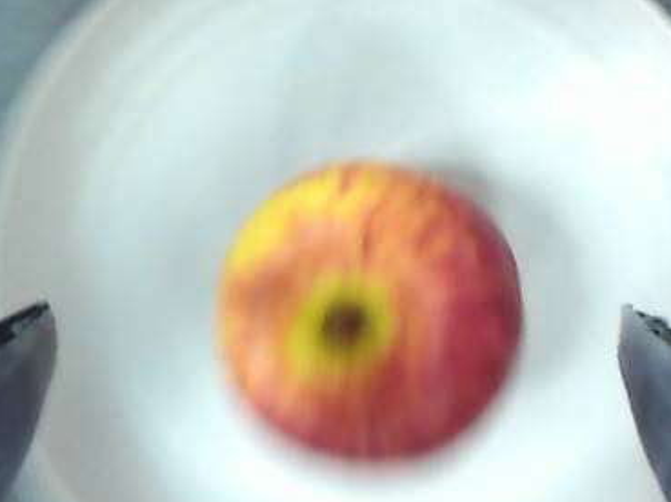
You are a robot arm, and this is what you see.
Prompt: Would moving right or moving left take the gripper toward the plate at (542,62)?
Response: Right

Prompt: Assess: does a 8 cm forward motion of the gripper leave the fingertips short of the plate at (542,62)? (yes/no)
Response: Yes

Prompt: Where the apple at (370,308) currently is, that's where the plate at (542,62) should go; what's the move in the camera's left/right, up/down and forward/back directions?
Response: Left: 5 cm, down: 6 cm, back: 6 cm

